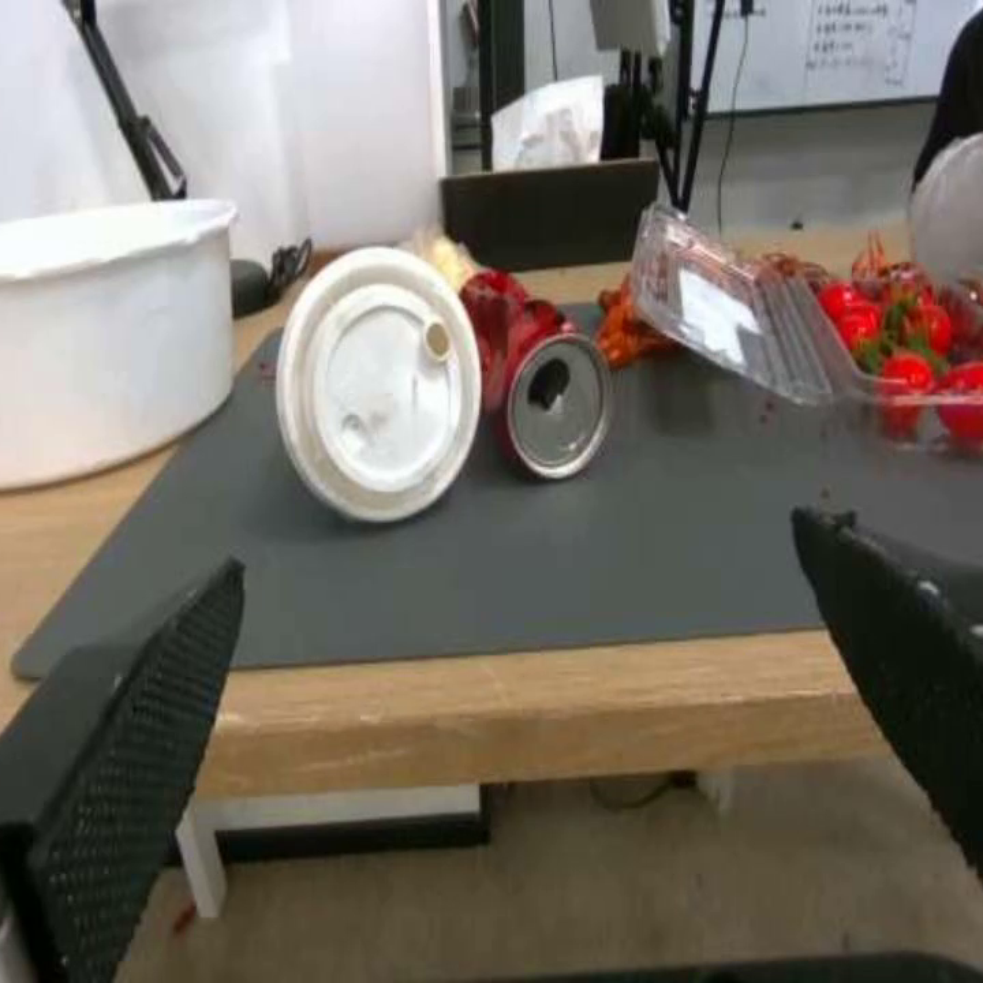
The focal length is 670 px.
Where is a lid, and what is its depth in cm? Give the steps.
Location: (378, 370)
Opposite edges: (276, 385), (479, 385)
Span in the image = 479 - 276 = 203 px
Physical span ≈ 8.7 cm
Depth = focal length × physical span / span in the image = 670 × 8.7 / 203 = 28.7 cm
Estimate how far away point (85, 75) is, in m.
0.745
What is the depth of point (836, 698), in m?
0.197
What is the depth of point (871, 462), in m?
0.314
